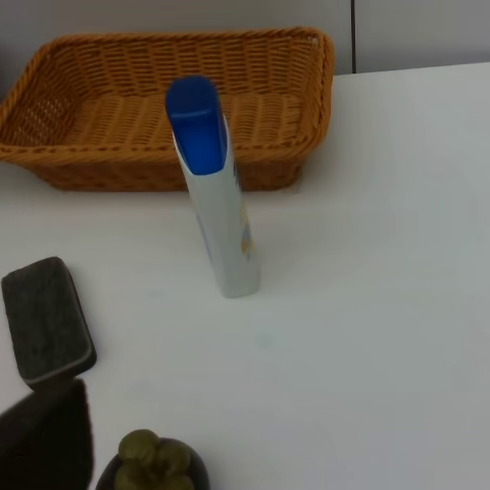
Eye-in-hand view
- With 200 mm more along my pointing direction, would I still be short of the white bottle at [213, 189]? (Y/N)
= Y
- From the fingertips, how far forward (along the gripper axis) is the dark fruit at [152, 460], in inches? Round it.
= 6
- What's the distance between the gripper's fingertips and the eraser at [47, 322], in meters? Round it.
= 0.37
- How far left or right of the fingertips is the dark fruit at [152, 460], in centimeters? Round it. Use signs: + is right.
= -8
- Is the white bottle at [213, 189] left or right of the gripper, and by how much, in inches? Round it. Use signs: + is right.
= -2
